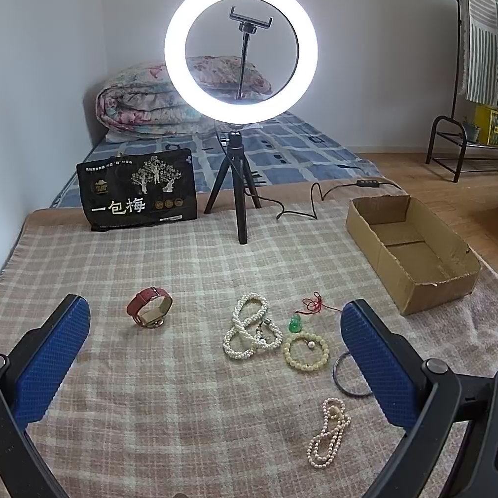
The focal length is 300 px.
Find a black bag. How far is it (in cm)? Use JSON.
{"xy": [124, 190], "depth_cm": 59.5}
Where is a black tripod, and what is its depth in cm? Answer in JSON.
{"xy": [234, 159], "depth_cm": 56.2}
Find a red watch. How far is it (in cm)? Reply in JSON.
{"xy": [152, 319], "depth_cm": 40.0}
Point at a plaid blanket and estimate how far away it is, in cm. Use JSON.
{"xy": [152, 414], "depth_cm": 28.0}
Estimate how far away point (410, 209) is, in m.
0.56
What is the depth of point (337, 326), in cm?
37.5
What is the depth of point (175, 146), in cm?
114.9
